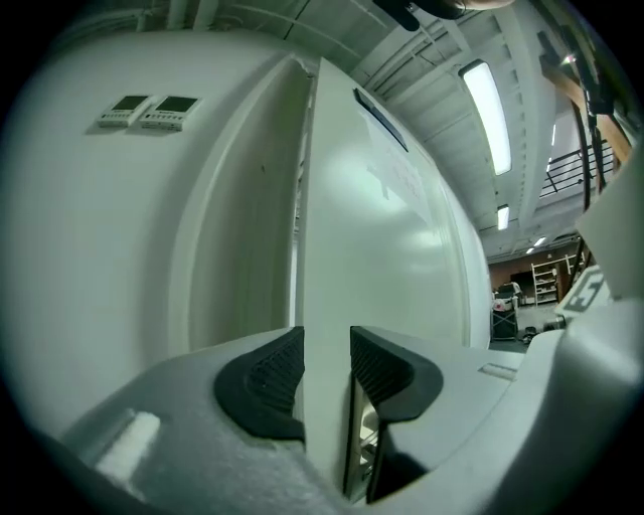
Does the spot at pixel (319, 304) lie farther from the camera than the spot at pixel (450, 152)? no
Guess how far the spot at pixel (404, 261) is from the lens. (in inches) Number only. 9.8
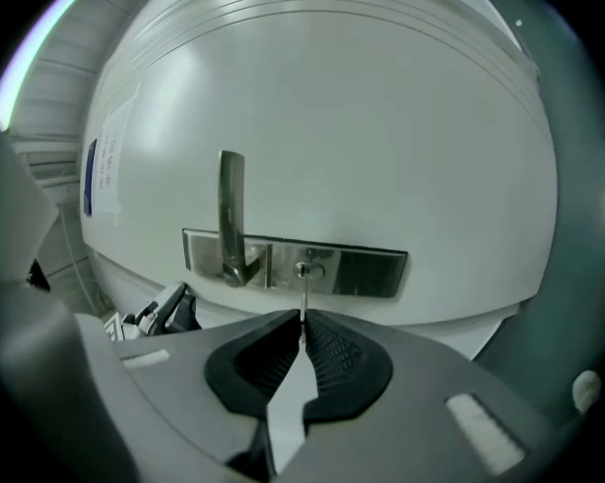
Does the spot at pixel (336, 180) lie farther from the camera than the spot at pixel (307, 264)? no
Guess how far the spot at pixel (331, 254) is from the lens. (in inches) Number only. 6.8
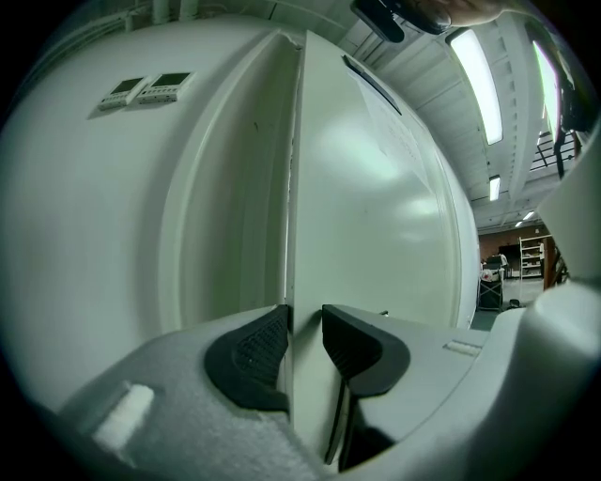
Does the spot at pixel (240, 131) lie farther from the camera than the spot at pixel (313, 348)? yes
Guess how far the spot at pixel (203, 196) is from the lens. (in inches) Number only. 4.8
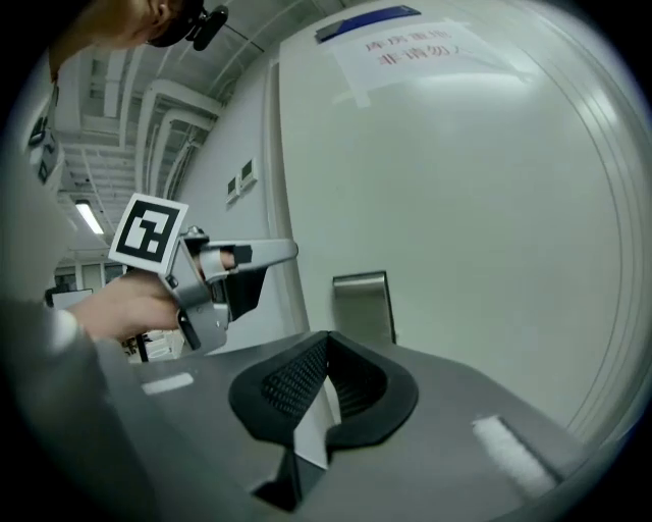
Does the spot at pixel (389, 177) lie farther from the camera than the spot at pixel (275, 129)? no
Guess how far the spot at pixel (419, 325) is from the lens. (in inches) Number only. 6.6
